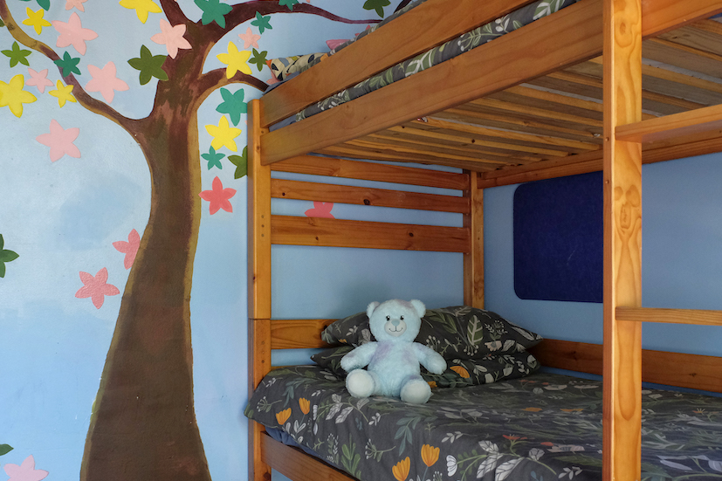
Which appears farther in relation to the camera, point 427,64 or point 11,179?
point 11,179

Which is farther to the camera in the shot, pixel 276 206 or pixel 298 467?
pixel 276 206

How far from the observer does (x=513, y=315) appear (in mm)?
2932

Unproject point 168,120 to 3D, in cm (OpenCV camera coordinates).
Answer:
(-66, -41, 247)

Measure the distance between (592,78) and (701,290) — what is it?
1016 mm

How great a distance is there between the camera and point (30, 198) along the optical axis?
7.43 feet

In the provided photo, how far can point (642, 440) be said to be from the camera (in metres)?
1.42

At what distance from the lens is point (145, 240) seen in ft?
7.90

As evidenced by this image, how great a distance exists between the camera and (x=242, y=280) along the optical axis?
2.58m

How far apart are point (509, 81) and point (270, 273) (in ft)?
4.60

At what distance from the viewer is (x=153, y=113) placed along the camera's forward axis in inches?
96.2

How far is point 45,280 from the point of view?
2.28 metres

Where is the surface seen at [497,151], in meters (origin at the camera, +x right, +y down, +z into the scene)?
(0.50, -0.33, 2.54)

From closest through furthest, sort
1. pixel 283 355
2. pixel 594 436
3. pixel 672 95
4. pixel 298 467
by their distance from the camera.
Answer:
1. pixel 594 436
2. pixel 672 95
3. pixel 298 467
4. pixel 283 355

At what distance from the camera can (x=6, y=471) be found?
2.20 m

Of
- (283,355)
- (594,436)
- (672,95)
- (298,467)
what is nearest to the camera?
(594,436)

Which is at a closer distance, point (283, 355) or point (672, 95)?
point (672, 95)

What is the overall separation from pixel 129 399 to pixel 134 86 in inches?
41.2

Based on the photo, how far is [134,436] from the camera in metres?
2.36

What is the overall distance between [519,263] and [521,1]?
169cm

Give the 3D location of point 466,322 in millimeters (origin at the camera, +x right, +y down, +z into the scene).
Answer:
(388, 300, 2533)

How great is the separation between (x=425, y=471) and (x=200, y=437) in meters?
1.19

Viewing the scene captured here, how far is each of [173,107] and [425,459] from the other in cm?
155
